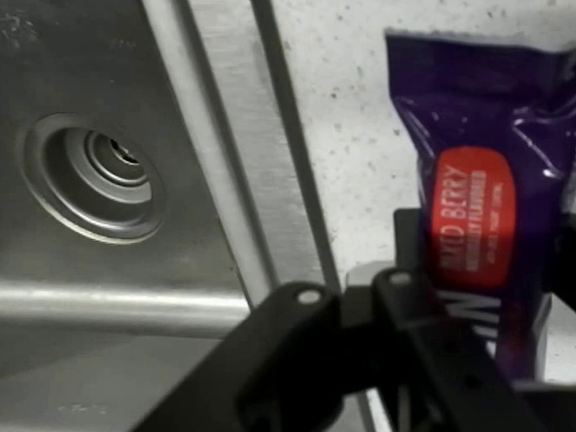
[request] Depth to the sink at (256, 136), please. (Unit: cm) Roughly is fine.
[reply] ~24cm
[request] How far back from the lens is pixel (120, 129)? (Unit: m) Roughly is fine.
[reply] ~0.44m
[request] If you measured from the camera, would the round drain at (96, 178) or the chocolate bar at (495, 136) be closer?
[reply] the chocolate bar
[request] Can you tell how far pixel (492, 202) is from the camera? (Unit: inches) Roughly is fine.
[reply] ~5in
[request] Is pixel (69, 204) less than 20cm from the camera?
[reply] no
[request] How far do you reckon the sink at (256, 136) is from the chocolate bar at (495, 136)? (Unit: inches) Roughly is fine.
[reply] ~5in
